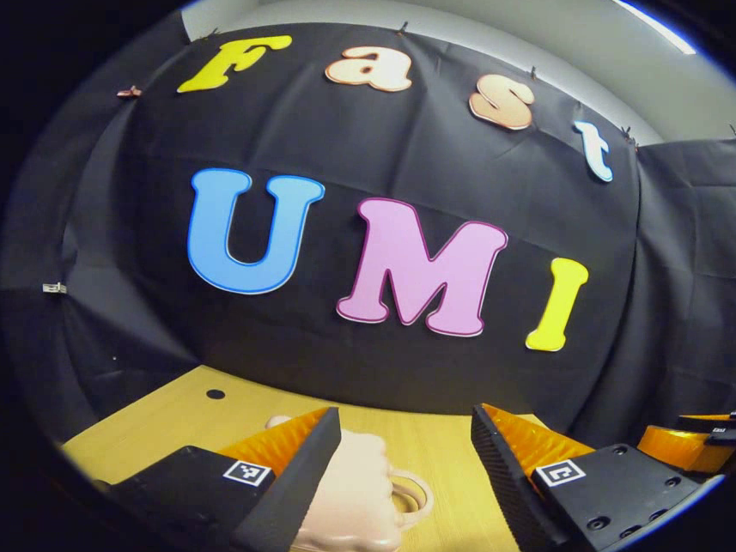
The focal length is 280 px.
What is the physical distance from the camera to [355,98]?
57.3 centimetres

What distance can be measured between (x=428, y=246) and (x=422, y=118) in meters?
0.38

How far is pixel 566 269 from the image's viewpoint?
60.5cm

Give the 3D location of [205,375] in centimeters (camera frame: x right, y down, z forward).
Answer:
(-51.4, 33.6, 69.1)

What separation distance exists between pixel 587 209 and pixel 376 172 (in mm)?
621

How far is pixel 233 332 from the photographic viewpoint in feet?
2.13

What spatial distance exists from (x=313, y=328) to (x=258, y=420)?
311mm

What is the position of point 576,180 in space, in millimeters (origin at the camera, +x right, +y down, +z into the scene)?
(600, -332, 592)

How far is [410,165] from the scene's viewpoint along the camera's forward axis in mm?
585

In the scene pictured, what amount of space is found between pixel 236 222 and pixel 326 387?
0.52 metres

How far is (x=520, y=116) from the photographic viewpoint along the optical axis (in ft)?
1.95

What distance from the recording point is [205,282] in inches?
24.03

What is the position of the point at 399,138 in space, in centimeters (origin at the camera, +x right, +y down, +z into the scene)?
(6.5, -37.4, 58.1)

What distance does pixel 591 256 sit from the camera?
601mm

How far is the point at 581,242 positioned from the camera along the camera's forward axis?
600 millimetres

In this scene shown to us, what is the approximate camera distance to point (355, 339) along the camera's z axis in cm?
63.0

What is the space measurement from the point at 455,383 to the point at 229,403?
611mm

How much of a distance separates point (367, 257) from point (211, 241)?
1.226ft
